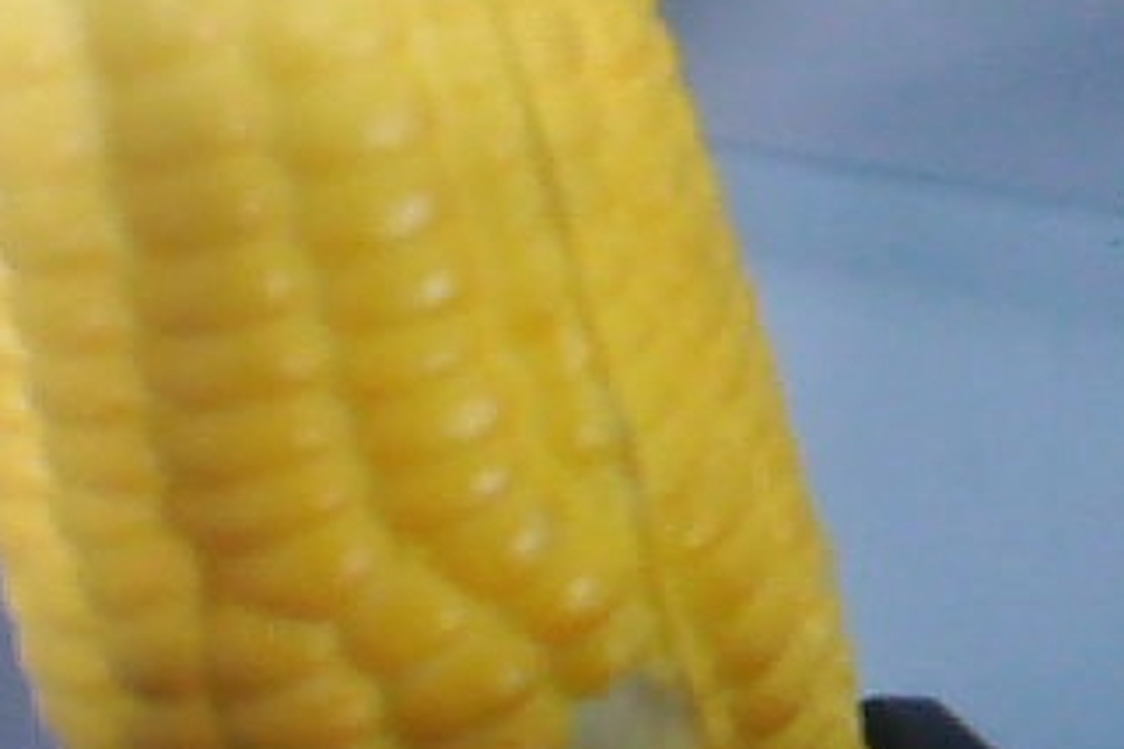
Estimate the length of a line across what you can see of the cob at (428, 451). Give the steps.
Physical span ≈ 4.4 cm
Edge pixels: (1, 576), (768, 353)
Span in pixels = sqrt((768 - 1)^2 + (576 - 353)^2) = 799 px
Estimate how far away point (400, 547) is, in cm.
8.5
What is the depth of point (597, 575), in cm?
8.7
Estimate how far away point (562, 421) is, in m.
0.087
